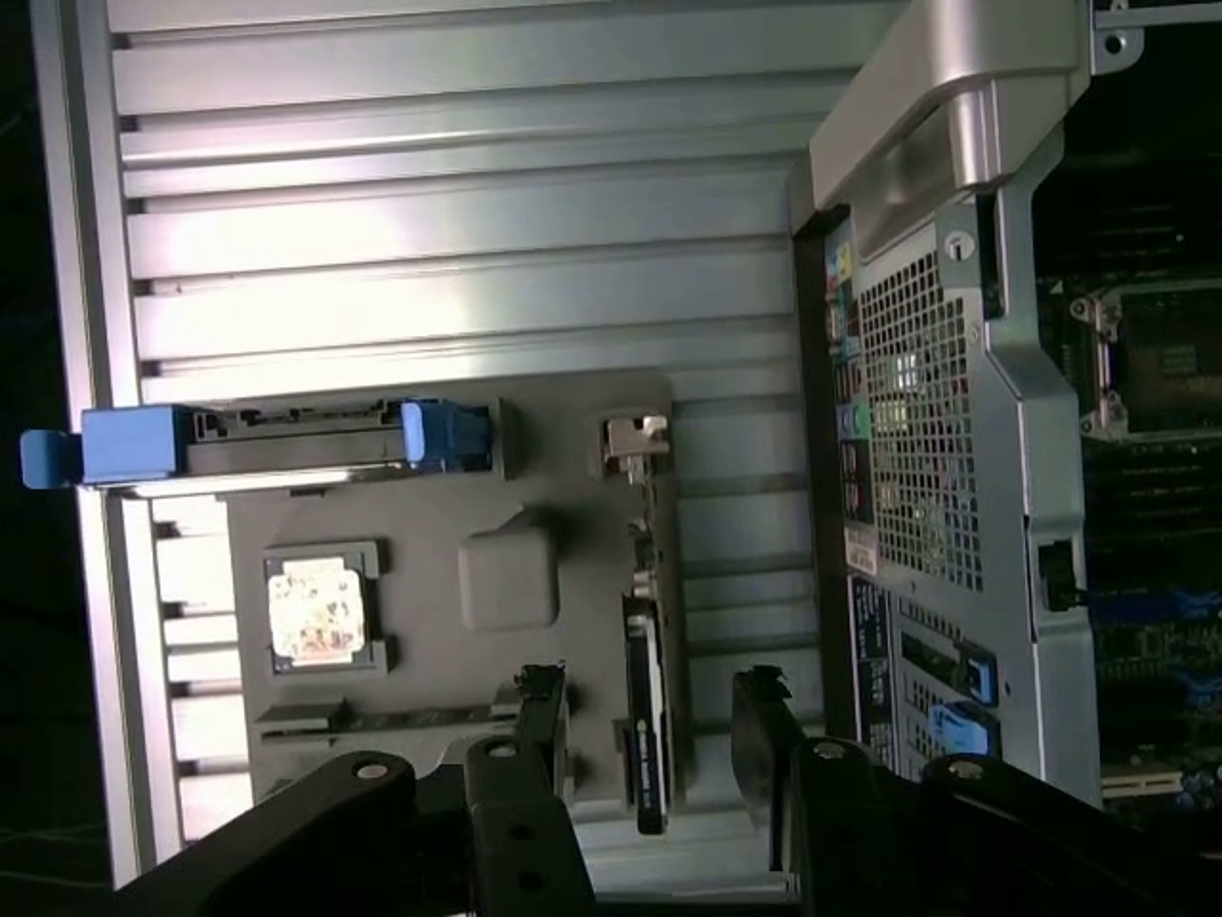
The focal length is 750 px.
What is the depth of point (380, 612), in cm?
36.4
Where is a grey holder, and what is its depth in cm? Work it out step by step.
Pixel: (506, 575)
Opposite edges: (505, 526), (510, 631)
Size in the image = √((510 - 505)² + (631 - 526)²) = 105 px
Physical size ≈ 3.2 cm
Depth = focal length · physical size / size in the image = 750 · 3.2 / 105 = 22.9 cm
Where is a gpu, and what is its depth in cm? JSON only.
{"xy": [648, 717], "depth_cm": 29.3}
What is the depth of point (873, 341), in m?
0.307
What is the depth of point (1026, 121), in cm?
20.5
